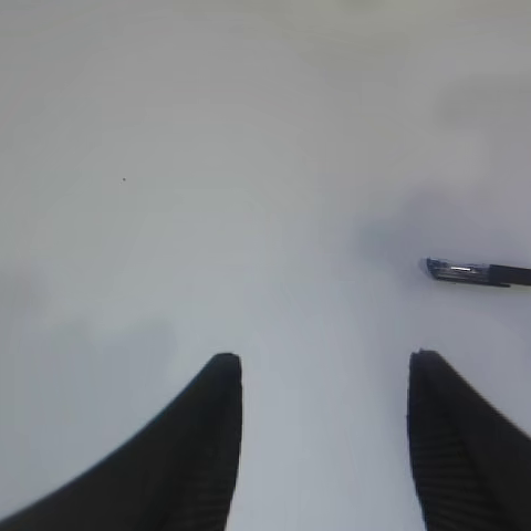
From the hand's current position, the pen is to the right.
Along the tool axis, the pen sits beyond the tool tip by 210 mm.
